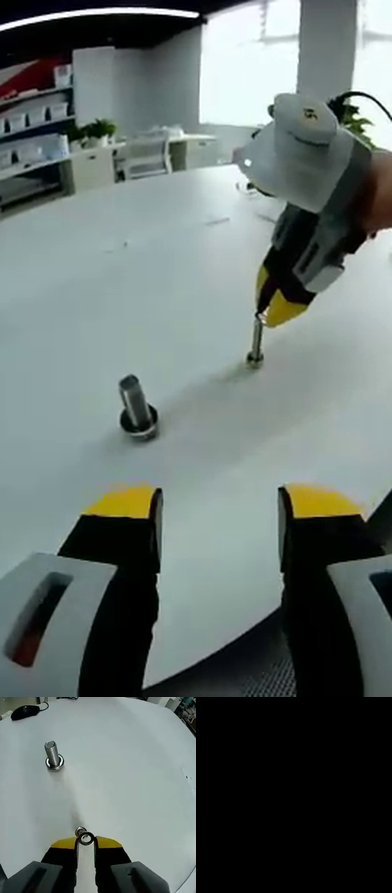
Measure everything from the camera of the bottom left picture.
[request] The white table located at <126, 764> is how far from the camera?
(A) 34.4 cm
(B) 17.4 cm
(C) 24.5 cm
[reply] C
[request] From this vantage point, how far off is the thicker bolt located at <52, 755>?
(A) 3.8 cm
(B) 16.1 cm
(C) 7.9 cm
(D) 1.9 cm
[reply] B
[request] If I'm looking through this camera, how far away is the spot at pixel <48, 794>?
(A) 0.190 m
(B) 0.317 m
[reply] A
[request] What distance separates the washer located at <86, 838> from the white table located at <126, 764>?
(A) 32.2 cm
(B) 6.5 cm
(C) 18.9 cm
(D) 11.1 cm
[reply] C
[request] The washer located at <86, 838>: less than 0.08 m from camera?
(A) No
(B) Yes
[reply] A
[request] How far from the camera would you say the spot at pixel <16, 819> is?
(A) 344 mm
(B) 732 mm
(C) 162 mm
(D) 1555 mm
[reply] C
